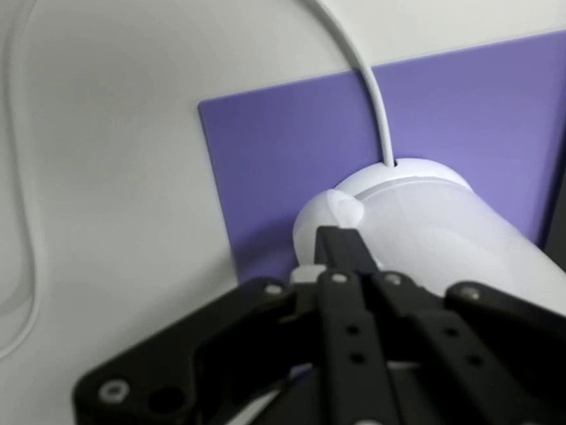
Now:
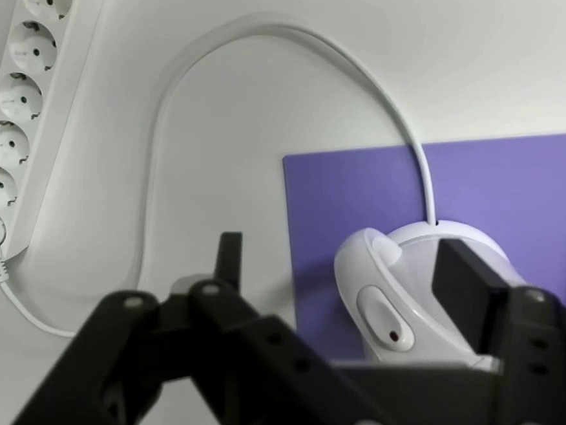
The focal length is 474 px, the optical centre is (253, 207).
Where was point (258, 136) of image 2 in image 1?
[161, 79]
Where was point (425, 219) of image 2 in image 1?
[382, 160]
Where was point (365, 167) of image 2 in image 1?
[305, 105]
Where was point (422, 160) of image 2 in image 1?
[373, 89]
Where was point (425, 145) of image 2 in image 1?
[376, 69]
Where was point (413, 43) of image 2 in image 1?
out of view
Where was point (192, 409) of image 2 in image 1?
hidden
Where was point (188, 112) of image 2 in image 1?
[56, 56]
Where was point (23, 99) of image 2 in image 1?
out of view
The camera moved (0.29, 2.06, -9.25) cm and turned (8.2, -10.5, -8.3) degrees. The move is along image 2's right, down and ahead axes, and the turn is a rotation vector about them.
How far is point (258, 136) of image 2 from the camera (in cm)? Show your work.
In image 1: (161, 79)
Lens distortion: small
Corrected for the turn = (161, 79) rotated by (-8.2, 10.5, 8.3) degrees = (264, 146)
Disparity in y = 146 - 136 = 10 px
Pixels from centre = 146 - 207 = -61 px
Depth = (focal length * move down - pixels from centre * move ahead) / disparity = (474 * 2.06 - (-61) * (-9.25)) / 10 = (976.44 - 564.25) / 10 = 412.19 / 10 = 41.2 cm
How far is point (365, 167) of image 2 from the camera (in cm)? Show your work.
In image 1: (305, 105)
Lens distortion: small
Corrected for the turn = (305, 105) rotated by (-8.2, 10.5, 8.3) degrees = (403, 187)
Disparity in x = 403 - 365 = 38 px
Pixels from centre = 403 - 253 = 150 px
Depth = (focal length * move right - pixels from centre * move ahead) / disparity = (474 * 0.29 - 150 * (-9.25)) / 38 = (137.46 - (-1387.5)) / 38 = 1524.96 / 38 = 40.1 cm
